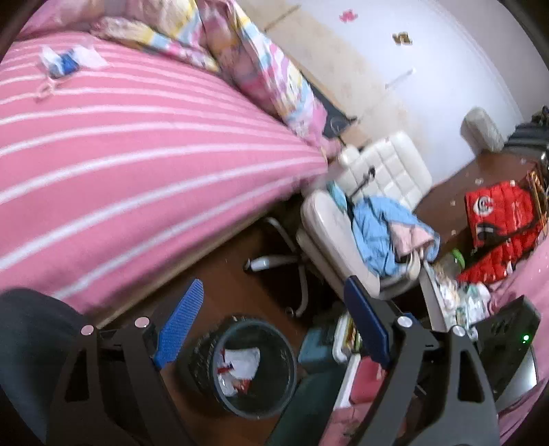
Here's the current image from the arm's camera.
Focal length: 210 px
depth reading for the spot at (187, 82) - 49.8 centimeters
the spot at (422, 220) vs the spot at (325, 352) nearer - The spot at (325, 352)
which farther the spot at (419, 102) or the spot at (417, 161) - The spot at (419, 102)
the spot at (205, 372) vs the spot at (386, 163) farther - The spot at (386, 163)
the spot at (386, 163) distance from the spot at (205, 372) - 131.1 centimeters
